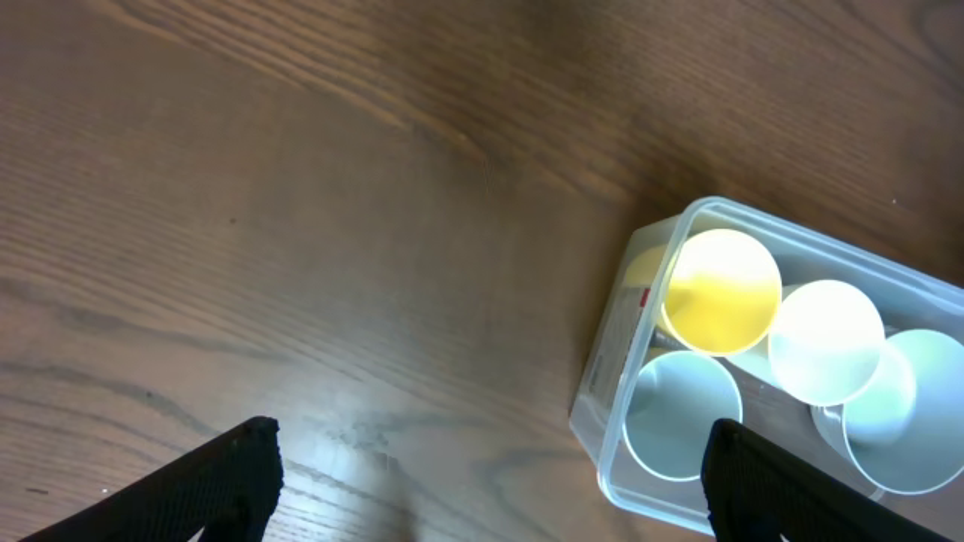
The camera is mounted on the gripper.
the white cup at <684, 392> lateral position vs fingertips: Right: 130mm
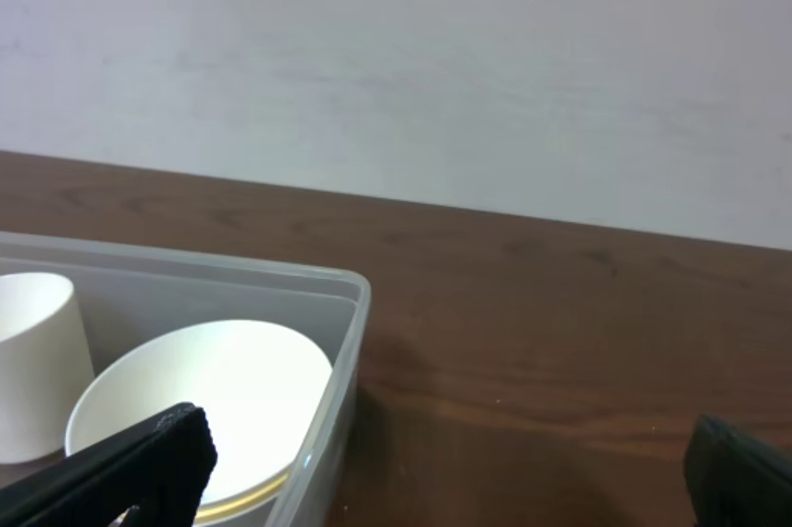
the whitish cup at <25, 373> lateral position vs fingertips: Left: 205mm
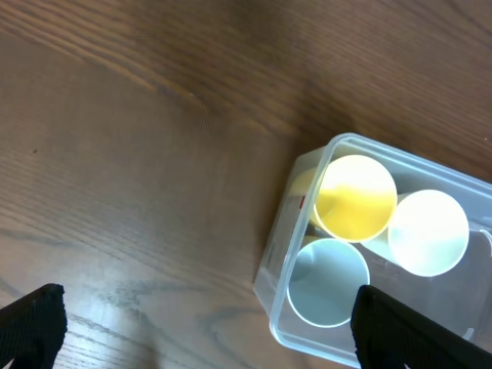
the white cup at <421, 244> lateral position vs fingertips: Right: 191mm
